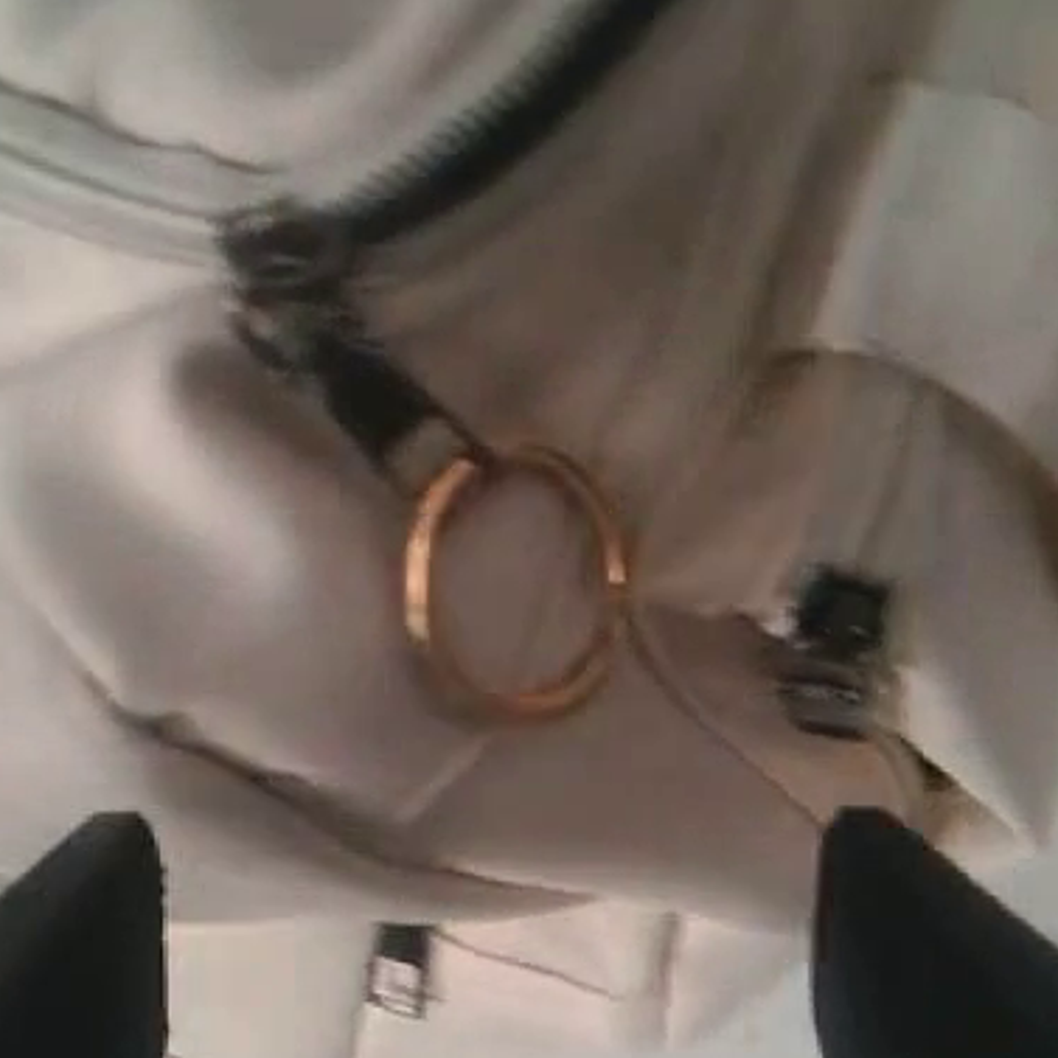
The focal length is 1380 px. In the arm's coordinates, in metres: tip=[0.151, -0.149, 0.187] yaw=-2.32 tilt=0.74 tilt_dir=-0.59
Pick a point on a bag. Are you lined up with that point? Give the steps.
Bag: at (478, 427)
Where the gripper would land, going straight down: (583, 990)
Error right in the picture ≈ -0.001 m
Error up in the picture ≈ 0.048 m
Picture right, in the arm's axes = (cos(yaw), sin(yaw)) = (cos(-2.32), sin(-2.32)) = (-0.681, -0.732)
Picture up, in the arm's axes = (-sin(yaw), cos(yaw)) = (0.732, -0.681)
Move = error right × picture right + error up × picture up = -0.001 × (-0.681, -0.732) + 0.048 × (0.732, -0.681) = (0.036, -0.032) m
New position = tip + move = (0.151, -0.149) + (0.036, -0.032) = (0.187, -0.181) m
Length of the move = √(0.036² + (-0.032)²) = 0.048 m
Lined up (within 0.02 m)? 0.048 ≥ 0.02, so no
